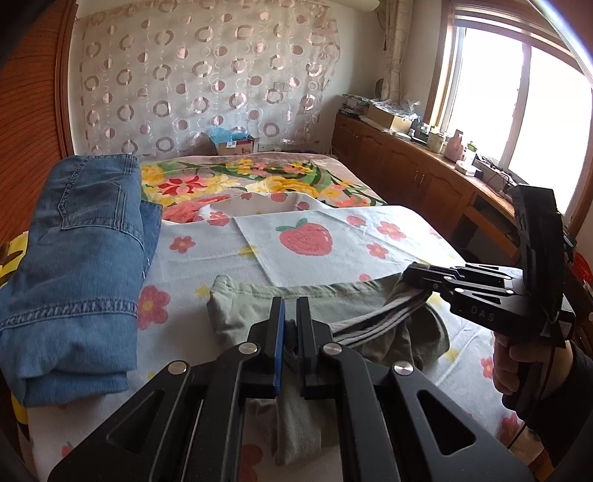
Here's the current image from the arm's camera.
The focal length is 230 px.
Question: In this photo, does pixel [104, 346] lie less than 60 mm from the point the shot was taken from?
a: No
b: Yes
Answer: a

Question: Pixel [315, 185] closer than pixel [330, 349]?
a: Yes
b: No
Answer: b

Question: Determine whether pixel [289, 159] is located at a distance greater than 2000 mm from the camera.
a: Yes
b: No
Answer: b

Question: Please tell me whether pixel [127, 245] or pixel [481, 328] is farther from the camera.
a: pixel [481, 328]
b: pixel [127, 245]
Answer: a

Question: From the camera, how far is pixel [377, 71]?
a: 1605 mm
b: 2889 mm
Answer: a

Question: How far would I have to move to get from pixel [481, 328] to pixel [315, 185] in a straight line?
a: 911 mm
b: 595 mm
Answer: a

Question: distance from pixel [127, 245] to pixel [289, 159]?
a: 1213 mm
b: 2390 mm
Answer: a

